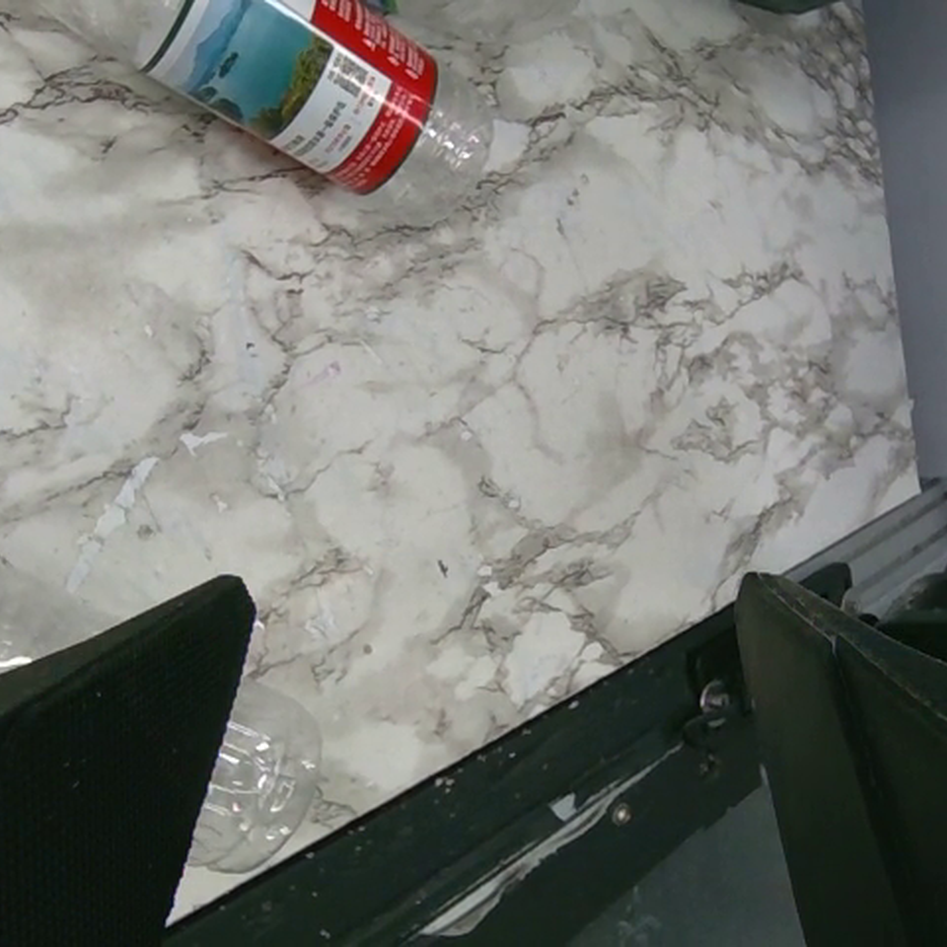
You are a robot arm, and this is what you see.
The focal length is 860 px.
[request] If the gripper moves 30 centimetres in the direction it points, is it still short of the red-labelled bottle located at (304, 75), or not?
[reply] no
[request] How much do the fingers need to go left or right to get in line with the red-labelled bottle located at (304, 75)? Don't use digits.
[reply] left seven centimetres
